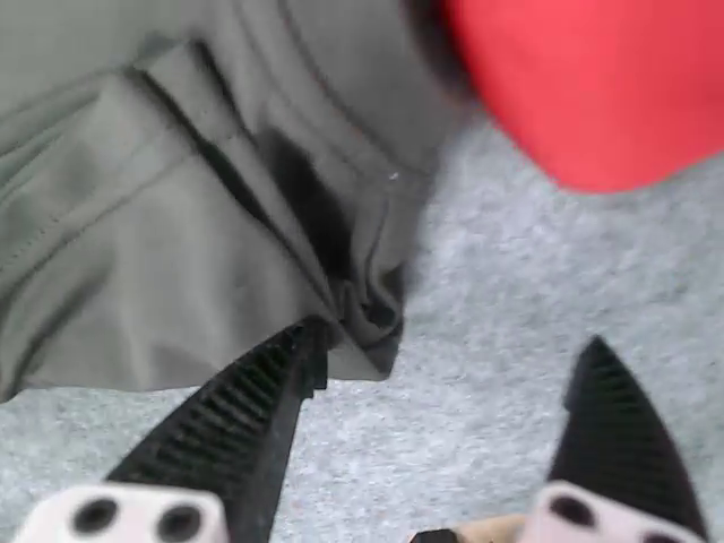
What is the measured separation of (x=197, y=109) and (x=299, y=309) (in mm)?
55

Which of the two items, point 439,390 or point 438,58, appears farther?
point 439,390

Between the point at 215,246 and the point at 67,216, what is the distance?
1.55 inches

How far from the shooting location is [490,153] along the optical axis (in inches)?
5.02

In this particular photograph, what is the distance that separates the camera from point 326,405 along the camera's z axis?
0.180 m

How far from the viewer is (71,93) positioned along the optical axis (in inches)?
4.75

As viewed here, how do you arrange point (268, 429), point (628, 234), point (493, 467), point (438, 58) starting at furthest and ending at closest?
point (493, 467) > point (628, 234) > point (438, 58) > point (268, 429)

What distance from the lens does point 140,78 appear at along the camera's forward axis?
117mm

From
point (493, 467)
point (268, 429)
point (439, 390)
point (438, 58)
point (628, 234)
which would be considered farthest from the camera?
point (493, 467)

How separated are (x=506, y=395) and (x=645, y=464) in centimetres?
9.4

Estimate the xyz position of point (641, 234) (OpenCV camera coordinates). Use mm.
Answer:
(78, -8, 140)

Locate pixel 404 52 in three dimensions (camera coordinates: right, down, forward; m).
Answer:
(0.011, -0.047, 0.115)

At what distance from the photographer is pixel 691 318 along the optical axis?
15.6 cm

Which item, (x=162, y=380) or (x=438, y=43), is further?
(x=162, y=380)

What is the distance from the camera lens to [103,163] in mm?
125

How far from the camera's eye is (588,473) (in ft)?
0.266

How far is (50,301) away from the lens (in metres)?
0.143

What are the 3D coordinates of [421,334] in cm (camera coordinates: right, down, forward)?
(2.1, 2.2, 16.1)

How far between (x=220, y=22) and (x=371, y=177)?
4.9cm

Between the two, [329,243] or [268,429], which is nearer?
[268,429]

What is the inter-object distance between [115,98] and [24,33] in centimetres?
2.4

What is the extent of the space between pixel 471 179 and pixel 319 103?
0.043m

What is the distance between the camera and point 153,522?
70 millimetres
